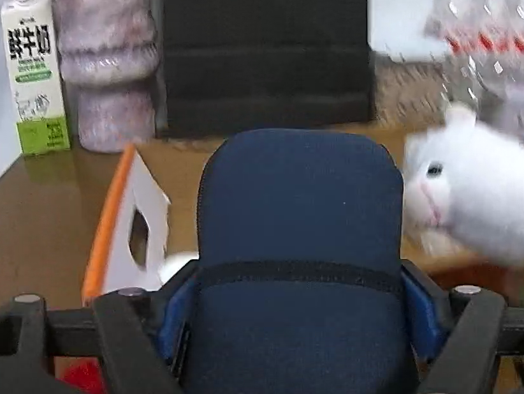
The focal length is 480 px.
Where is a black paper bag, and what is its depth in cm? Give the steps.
Pixel: (270, 6)
Edges: (160, 12), (368, 5)
Size in the image = √((368 − 160)² + (12 − 5)²) = 208 px
Real size ≈ 25.4 cm
Depth = focal length × real size ÷ size in the image = 480 × 25.4 ÷ 208 = 58.6 cm
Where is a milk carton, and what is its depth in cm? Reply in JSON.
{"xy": [36, 69], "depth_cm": 55.4}
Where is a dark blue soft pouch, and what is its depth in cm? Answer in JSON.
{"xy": [299, 235], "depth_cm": 12.5}
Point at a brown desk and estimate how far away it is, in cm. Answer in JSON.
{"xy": [6, 229], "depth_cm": 41.0}
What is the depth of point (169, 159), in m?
0.430
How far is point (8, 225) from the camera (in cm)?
41.6
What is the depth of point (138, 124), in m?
0.602
